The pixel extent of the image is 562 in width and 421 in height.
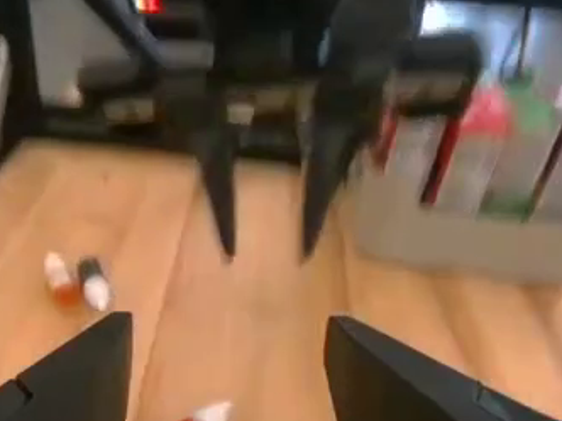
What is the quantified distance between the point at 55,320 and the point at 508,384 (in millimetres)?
305

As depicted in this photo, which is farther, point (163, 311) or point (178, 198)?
point (178, 198)

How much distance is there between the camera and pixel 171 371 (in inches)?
13.42

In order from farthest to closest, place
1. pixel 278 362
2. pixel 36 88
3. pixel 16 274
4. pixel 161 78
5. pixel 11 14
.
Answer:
pixel 36 88, pixel 11 14, pixel 16 274, pixel 278 362, pixel 161 78

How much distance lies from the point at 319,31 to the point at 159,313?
0.224 m

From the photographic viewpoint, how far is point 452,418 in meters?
0.068

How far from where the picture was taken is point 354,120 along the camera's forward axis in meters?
0.246

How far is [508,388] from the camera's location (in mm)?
376

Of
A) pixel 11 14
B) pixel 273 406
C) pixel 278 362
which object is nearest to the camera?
pixel 273 406

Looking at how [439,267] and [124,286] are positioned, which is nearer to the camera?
[124,286]

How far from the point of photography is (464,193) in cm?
46.0

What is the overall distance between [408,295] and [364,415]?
0.364 metres

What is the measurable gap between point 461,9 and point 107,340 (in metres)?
0.947

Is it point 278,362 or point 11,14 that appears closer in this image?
point 278,362

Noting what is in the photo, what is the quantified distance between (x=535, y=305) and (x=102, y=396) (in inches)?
17.28

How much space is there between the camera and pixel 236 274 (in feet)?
1.418

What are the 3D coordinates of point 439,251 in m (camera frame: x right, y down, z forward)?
(0.123, 0.033, 0.462)

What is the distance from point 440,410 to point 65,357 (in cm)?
5.2

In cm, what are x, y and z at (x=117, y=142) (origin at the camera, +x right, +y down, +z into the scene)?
(-17.8, -7.4, 58.3)

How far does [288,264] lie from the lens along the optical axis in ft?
1.485

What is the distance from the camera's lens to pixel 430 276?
18.36 inches

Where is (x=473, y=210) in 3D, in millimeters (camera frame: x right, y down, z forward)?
(149, 1, 467)

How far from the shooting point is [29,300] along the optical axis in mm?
372
